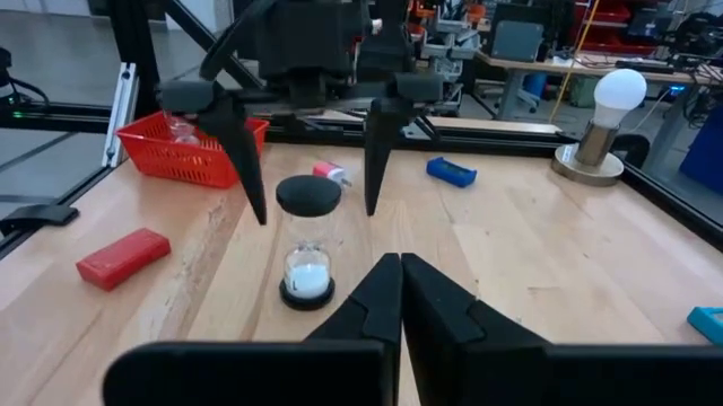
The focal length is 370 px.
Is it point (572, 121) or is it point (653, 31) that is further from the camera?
point (653, 31)

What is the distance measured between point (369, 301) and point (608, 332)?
1.025ft

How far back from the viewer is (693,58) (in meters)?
2.161

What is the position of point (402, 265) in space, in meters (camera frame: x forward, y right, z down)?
(0.095, 0.010, 0.016)

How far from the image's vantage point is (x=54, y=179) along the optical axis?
6.611ft

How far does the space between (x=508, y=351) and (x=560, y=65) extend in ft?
7.515

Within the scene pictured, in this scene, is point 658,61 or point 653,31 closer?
point 658,61

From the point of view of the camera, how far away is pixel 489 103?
3.558 metres

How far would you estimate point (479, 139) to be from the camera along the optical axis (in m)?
0.612

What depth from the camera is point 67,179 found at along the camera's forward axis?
6.649ft

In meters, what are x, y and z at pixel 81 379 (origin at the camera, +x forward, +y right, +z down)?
(0.230, -0.179, 0.112)

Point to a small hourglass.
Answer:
[307, 241]

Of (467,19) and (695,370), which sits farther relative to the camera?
(467,19)

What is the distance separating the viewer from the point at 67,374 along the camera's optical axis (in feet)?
0.761

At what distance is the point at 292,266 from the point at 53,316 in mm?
178

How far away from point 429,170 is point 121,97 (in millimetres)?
440

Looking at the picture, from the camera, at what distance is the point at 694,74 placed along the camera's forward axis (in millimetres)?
2054

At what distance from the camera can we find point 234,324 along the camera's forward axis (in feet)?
0.905
